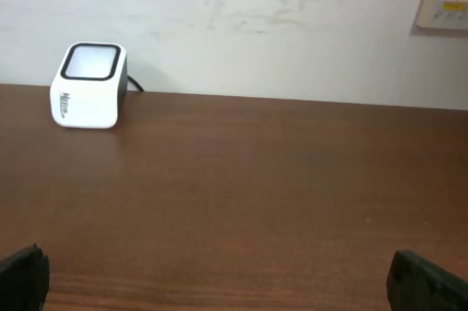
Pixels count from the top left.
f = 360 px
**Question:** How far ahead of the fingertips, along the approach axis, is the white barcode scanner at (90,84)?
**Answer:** 39.0 cm

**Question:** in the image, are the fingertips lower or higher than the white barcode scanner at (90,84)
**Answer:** lower

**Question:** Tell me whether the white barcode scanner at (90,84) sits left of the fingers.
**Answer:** yes

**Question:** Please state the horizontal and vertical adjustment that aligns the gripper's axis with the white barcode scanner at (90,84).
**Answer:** 17.3 cm to the left, 6.3 cm down

